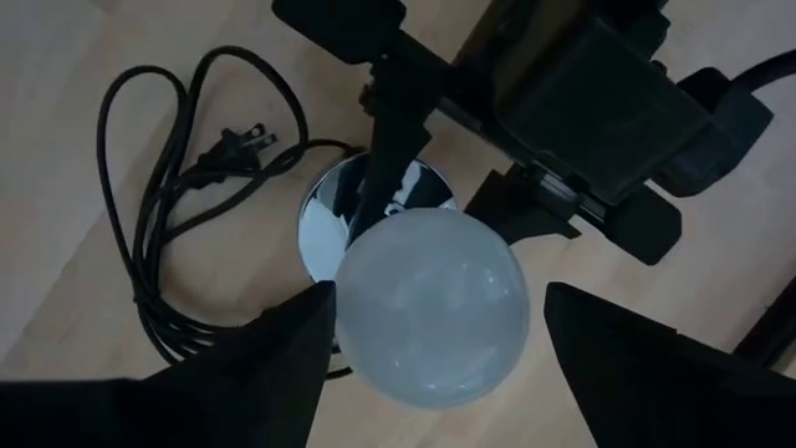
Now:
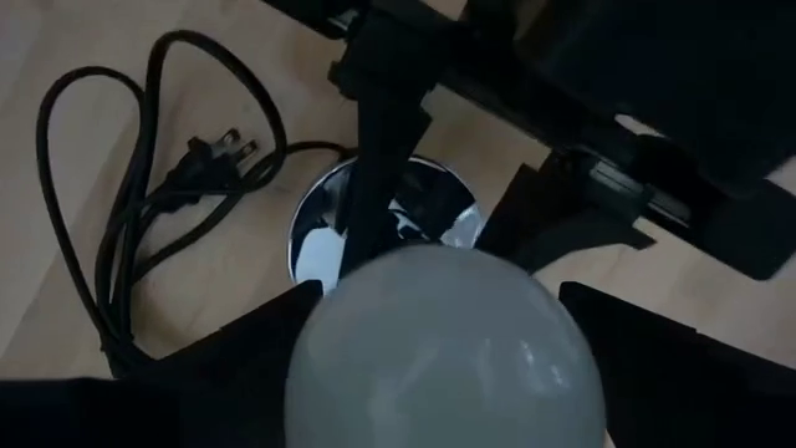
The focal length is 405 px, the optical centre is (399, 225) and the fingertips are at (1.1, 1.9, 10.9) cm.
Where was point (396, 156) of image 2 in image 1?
[402, 161]
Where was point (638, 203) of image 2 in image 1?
[573, 205]
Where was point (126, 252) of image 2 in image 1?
[160, 218]
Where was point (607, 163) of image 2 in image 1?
[553, 175]
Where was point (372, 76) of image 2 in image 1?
[390, 101]
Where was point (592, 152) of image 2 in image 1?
[543, 166]
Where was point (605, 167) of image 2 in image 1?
[551, 178]
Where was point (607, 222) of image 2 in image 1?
[550, 218]
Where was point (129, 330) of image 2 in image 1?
[157, 286]
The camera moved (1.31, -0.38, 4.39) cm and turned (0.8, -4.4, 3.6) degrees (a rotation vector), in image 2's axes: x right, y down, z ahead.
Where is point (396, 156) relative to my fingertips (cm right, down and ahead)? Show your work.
In image 1: (402, 161)
Lens distortion: small
Without the rotation = (402, 161) rotated by (-0.8, 4.4, -3.6) degrees = (429, 166)
Disparity in x = 429 − 396 = 33 px
Pixels from centre = 429 − 399 = 30 px
Depth = (focal length × move right − pixels from centre × move ahead) ÷ disparity = (405 × 1.31 − 30 × 4.39) ÷ 33 = (530.55 − 131.7) ÷ 33 = 398.85 ÷ 33 = 12.1 cm
Right of the camera = (x − centre x) × depth ÷ focal length = (396 − 399) × 12.1 ÷ 405 = -0.1 cm
Down from the camera = (y − centre y) × depth ÷ focal length = (156 − 225) × 12.1 ÷ 405 = -2.1 cm
From the fingertips = (right, down, depth) − fingertips = (-0.1, -2.1, 12.1) − (1.1, 1.9, 10.9) = (-1.2, -4.0, 1.2) cm
Between the fingers? no
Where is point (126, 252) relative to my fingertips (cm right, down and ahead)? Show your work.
In image 1: (160, 218)
Lens distortion: small
Without the rotation = (160, 218) rotated by (-0.8, 4.4, -3.6) degrees = (200, 237)
Disparity in x = 200 − 126 = 74 px
Pixels from centre = 200 − 399 = -199 px
Depth = (focal length × move right − pixels from centre × move ahead) ÷ disparity = (405 × 1.31 − (-199) × 4.39) ÷ 74 = (530.55 − (-873.61)) ÷ 74 = 1404.16 ÷ 74 = 19.0 cm
Right of the camera ≈ -13.0 cm
Down from the camera ≈ 1.2 cm
From the fingertips = (right, down, depth) − fingertips = (-13.0, 1.2, 19.0) − (1.1, 1.9, 10.9) = (-14.1, -0.7, 8.1) cm
Between the fingers? no
